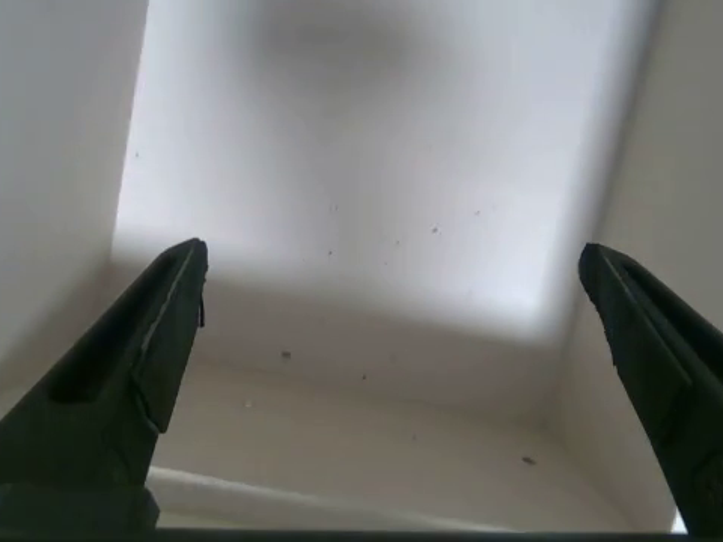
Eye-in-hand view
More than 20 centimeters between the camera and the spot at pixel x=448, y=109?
Yes
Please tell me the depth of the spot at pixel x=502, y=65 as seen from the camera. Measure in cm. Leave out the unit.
29.4
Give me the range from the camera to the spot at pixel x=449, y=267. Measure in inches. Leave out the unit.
12.7
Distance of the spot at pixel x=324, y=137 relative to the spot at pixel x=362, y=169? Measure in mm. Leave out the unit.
30
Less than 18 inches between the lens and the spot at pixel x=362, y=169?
Yes
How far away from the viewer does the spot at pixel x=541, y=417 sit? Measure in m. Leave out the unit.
0.342
